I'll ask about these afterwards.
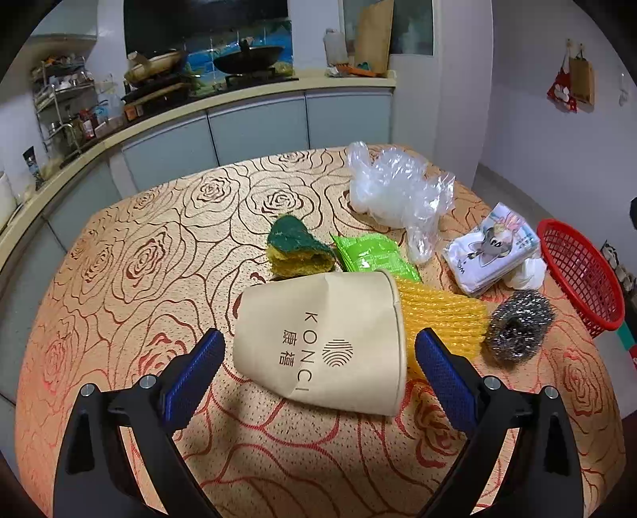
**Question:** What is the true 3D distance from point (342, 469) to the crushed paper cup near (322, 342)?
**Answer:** Roughly 7.4 centimetres.

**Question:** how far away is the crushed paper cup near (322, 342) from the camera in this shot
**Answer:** It's 11.8 centimetres away.

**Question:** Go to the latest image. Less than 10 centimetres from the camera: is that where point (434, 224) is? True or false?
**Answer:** false

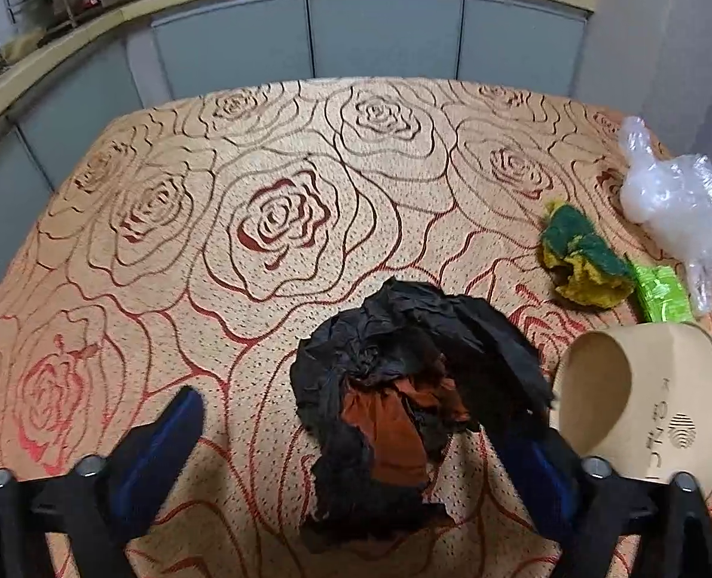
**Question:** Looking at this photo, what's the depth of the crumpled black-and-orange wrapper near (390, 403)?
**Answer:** Around 9.8 centimetres.

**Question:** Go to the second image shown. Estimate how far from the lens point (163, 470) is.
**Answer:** 7.6 centimetres, roughly.

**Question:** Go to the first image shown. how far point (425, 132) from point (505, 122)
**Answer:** Somewhere around 149.9 centimetres.

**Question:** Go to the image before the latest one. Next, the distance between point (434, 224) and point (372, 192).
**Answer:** Straight line: 6.1 centimetres.

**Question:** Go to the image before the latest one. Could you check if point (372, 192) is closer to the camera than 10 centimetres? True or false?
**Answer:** false

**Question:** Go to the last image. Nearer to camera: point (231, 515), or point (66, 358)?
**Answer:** Point (231, 515) is nearer the lens.

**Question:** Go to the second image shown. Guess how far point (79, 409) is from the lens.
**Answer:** Close to 13.9 centimetres.

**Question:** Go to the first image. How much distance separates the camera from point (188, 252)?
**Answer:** 22.3 centimetres, roughly.

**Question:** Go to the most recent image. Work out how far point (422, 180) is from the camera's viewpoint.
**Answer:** About 23.1 centimetres from the camera.

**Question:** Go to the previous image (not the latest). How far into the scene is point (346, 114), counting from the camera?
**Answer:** 84.1 centimetres from the camera.

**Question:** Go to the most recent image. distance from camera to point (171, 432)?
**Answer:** Approximately 8.3 centimetres.

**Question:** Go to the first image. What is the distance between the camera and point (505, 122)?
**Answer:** Point (505, 122) sits about 135.3 centimetres away.

